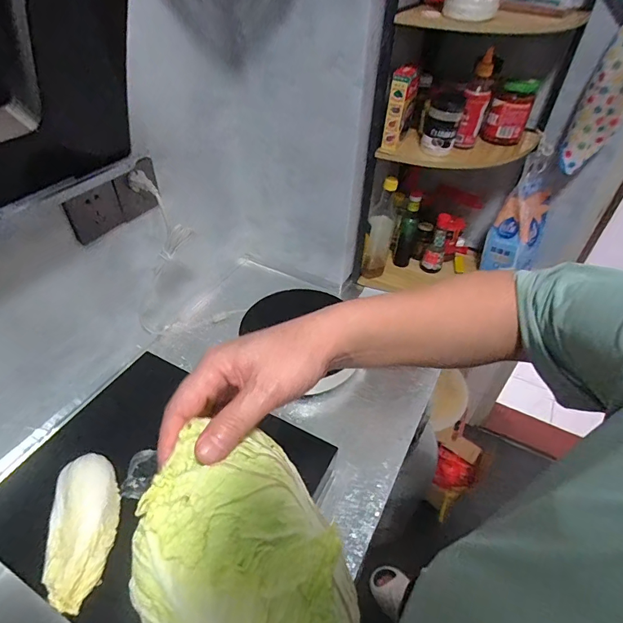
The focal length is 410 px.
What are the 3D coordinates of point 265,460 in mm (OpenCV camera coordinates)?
(-30, 97, 267)

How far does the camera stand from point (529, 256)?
1.025 metres

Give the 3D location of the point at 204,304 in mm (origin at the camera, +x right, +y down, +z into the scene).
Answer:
(-255, -17, 975)

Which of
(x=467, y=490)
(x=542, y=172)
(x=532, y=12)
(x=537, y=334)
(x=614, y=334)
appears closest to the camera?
(x=614, y=334)

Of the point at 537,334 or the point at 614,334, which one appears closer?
the point at 614,334

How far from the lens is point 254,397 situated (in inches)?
10.20

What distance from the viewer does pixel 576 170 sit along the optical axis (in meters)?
0.872

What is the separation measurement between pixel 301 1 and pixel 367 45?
13.1cm

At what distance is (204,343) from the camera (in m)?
0.904

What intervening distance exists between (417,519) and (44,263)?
4.126 ft

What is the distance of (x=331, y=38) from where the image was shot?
2.272 ft

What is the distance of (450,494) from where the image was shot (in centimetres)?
130.3

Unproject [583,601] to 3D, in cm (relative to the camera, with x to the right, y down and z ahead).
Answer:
(15.0, 16.0, 22.6)

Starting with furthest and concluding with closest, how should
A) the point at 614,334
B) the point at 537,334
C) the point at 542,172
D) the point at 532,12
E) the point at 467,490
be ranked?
the point at 467,490, the point at 542,172, the point at 532,12, the point at 537,334, the point at 614,334

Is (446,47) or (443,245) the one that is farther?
(443,245)

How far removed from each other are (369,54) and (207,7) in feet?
0.953

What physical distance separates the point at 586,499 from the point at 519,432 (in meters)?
1.573

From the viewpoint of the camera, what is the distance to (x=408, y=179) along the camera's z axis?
101.9 cm

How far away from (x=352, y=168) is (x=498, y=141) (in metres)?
0.319

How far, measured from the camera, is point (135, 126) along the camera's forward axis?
0.697 m

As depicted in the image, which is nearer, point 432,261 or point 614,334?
point 614,334

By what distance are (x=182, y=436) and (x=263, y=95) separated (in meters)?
0.732

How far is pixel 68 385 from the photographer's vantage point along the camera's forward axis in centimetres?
74.3
